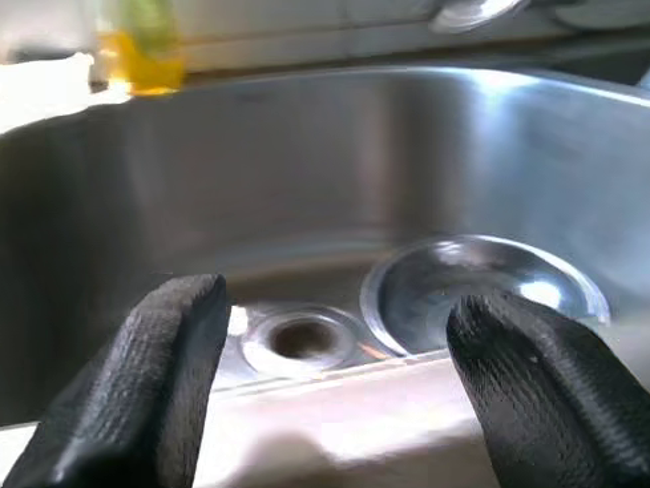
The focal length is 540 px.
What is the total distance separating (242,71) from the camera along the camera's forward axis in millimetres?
549

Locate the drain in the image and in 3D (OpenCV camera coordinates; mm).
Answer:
[305,337], at (-18, 86, 496)

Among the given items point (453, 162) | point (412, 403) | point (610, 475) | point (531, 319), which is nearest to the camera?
point (610, 475)

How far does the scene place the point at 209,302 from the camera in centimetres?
9.4

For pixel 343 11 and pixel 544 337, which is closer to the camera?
pixel 544 337

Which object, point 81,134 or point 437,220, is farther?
point 437,220

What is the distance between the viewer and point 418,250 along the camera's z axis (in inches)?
17.82

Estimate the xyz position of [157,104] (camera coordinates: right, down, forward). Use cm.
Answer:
(-15.5, -12.9, 49.2)

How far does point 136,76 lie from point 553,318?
47.9cm

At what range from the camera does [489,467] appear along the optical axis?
0.303 ft

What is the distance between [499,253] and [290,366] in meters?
0.201

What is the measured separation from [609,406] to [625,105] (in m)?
0.362

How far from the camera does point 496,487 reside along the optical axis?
8.9 centimetres

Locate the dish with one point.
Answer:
(480, 286)

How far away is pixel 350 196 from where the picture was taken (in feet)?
1.856

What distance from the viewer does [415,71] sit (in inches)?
20.35

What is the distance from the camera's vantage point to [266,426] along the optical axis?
4.10 inches

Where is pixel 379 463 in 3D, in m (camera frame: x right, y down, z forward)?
(0.010, 0.039, 0.096)

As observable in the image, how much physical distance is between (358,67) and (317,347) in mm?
276
